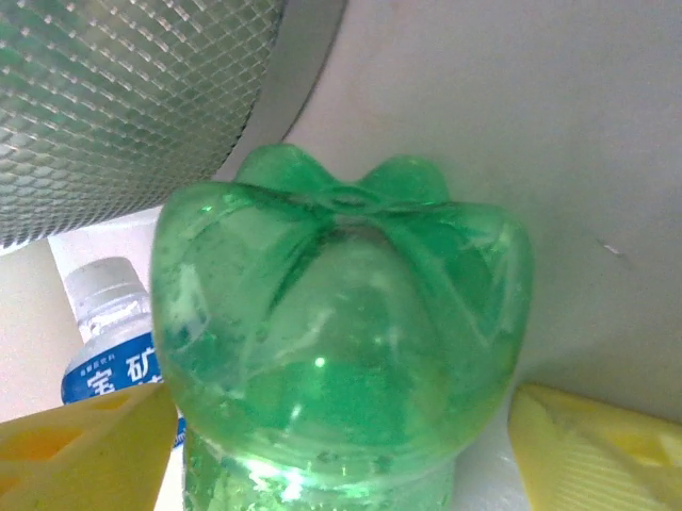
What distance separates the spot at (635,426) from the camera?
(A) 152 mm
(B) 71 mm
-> (B) 71 mm
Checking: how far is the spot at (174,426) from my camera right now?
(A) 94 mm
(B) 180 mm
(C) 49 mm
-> (A) 94 mm
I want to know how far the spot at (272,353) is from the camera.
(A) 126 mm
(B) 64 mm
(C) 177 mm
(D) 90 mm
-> (B) 64 mm
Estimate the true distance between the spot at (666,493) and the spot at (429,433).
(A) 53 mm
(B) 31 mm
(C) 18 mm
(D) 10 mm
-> (B) 31 mm
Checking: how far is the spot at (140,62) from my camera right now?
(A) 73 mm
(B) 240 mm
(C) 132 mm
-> (A) 73 mm
